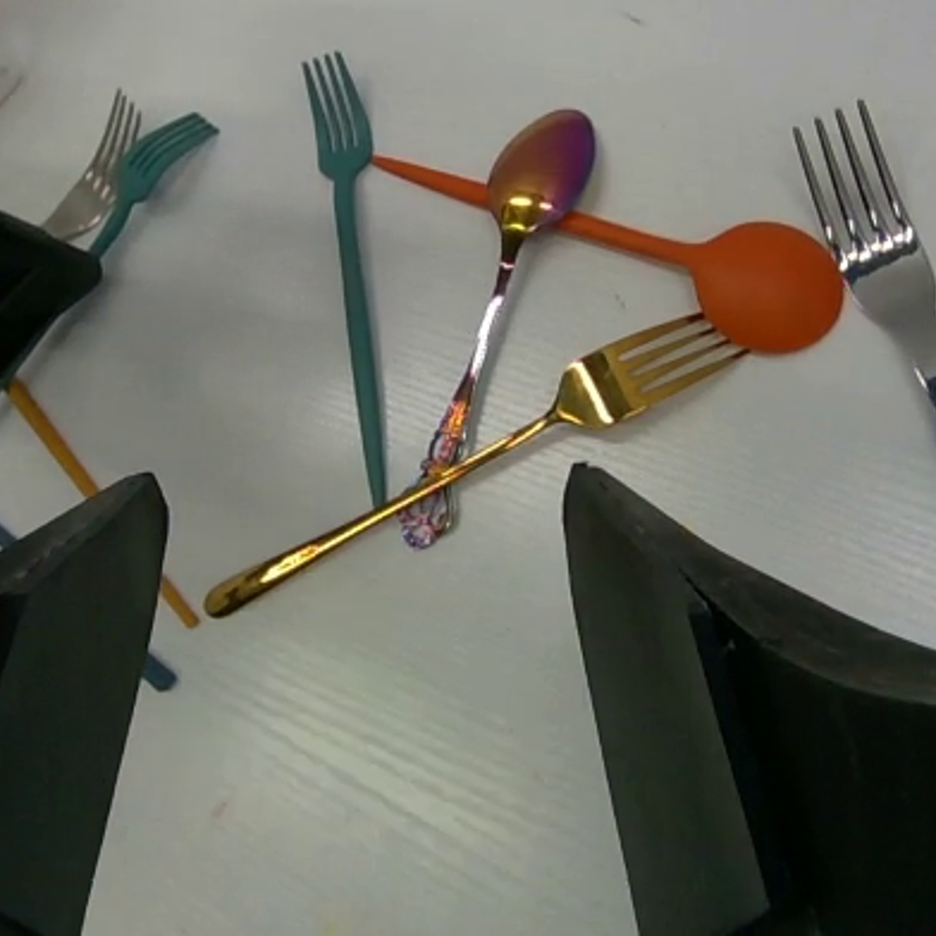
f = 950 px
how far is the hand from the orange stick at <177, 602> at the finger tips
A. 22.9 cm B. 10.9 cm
A
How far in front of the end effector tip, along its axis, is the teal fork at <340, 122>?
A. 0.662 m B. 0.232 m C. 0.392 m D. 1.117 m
B
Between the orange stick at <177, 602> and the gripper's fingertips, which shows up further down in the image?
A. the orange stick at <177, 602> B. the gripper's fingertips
A
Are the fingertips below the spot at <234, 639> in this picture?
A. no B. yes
A
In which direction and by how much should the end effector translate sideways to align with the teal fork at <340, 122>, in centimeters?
1.6 cm to the left
